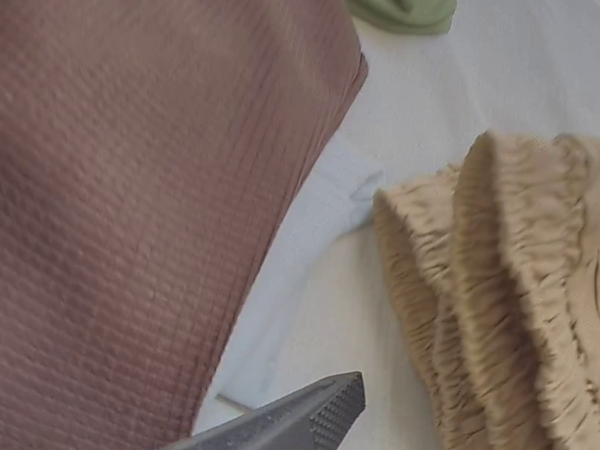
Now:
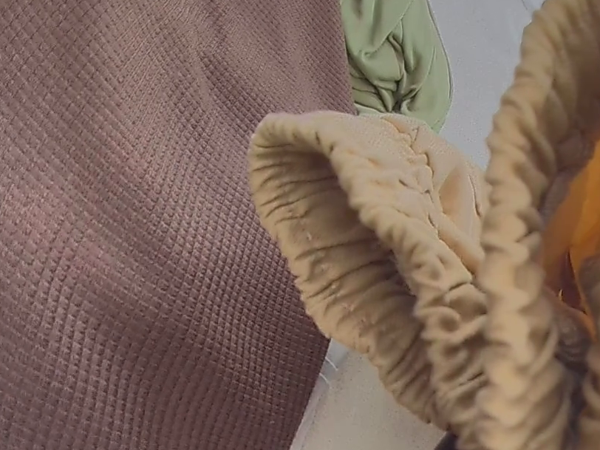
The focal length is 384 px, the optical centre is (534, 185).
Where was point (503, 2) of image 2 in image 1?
out of view
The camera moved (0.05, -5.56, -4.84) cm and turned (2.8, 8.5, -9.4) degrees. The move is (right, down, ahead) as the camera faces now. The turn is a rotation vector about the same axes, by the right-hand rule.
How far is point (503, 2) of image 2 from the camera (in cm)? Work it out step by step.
In image 1: out of view, so can't triangulate
Depth ≈ 45.2 cm
